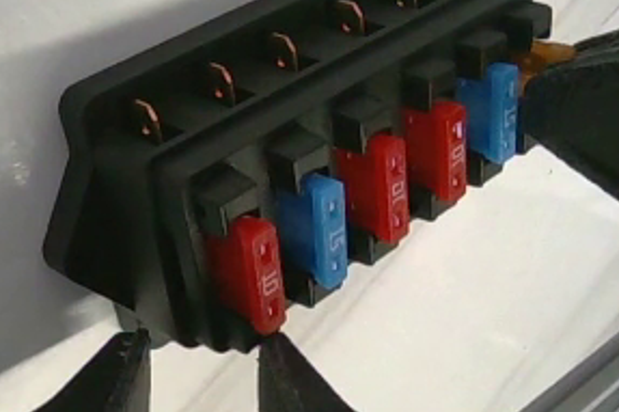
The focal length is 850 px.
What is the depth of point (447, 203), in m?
0.155
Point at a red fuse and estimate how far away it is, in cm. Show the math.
Position in the image: (249, 277)
Endpoints: (214, 281), (280, 271)
Apparent span = √((280 − 214)² + (281 − 271)²) = 67 px
Real span ≈ 1.0 cm
Distance = focal length × real span / apparent span = 850 × 1.0 / 67 = 12.7 cm
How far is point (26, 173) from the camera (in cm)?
13.8
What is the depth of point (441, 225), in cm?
22.4
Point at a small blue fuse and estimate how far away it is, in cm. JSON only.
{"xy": [311, 218], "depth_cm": 13.1}
